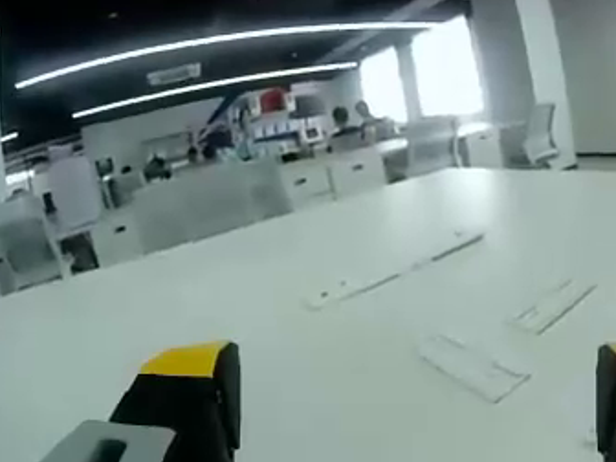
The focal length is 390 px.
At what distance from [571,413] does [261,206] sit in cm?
100.3

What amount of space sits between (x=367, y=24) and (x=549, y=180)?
4.559 meters

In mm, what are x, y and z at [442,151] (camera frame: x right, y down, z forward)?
(963, -576, 2643)

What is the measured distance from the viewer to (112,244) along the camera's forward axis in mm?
2116

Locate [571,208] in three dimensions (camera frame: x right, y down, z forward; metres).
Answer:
(0.453, -0.033, 0.564)

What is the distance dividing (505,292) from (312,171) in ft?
6.944

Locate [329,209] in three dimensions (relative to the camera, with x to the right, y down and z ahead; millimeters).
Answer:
(56, -56, 1026)

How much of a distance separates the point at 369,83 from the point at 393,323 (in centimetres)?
533.6

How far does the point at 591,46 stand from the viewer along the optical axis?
3253mm

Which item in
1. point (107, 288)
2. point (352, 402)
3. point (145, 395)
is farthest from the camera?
point (107, 288)

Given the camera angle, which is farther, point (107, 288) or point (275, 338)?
point (107, 288)

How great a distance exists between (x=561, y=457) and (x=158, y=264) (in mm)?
832

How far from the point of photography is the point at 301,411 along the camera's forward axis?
0.283m

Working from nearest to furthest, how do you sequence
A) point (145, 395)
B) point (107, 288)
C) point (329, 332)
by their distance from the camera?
point (145, 395) → point (329, 332) → point (107, 288)

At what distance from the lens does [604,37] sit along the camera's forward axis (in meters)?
3.057

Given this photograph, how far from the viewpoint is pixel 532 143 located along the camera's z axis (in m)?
2.806

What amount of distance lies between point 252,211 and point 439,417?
94.1 cm

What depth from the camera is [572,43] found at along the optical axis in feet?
11.334

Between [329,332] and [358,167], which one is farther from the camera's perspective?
[358,167]

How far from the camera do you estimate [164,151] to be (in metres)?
5.573

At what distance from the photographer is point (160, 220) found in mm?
1096

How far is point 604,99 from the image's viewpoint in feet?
10.918

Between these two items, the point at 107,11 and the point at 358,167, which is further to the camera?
the point at 107,11
